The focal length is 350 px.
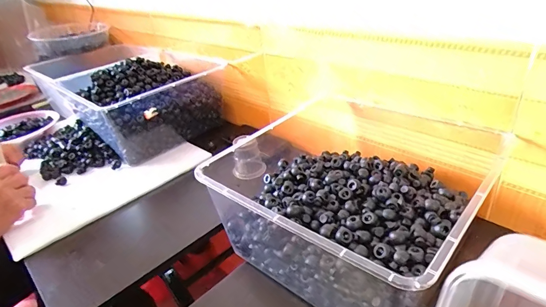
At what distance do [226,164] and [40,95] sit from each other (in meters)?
0.868

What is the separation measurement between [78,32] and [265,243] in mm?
1103

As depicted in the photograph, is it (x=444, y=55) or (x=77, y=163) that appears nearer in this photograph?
(x=444, y=55)

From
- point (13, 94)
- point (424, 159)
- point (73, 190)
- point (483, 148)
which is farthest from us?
point (13, 94)

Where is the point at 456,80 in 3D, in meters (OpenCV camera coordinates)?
(0.349, -0.138, 0.670)

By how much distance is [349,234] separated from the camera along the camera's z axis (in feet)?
1.234

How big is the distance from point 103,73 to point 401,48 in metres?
0.627

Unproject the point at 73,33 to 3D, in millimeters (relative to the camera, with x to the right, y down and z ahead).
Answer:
(-619, -374, 1100)

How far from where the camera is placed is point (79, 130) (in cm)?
80.2

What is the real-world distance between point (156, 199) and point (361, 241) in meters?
0.420

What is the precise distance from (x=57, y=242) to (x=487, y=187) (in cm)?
61.1

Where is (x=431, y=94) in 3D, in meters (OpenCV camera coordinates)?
(0.226, -0.084, 0.504)

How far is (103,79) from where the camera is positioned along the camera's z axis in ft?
2.471

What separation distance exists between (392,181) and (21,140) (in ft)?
2.698

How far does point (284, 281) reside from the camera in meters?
0.451

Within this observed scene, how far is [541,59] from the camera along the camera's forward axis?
1.293 feet

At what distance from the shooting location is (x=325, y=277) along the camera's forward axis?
0.366 meters

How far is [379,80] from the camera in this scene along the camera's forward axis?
56.3cm

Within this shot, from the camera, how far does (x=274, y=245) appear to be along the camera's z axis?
1.375ft

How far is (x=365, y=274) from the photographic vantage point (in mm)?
335

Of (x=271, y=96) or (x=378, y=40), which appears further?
(x=271, y=96)

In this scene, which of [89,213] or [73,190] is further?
[73,190]

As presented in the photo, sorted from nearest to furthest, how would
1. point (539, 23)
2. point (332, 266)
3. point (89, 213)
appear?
point (332, 266)
point (89, 213)
point (539, 23)
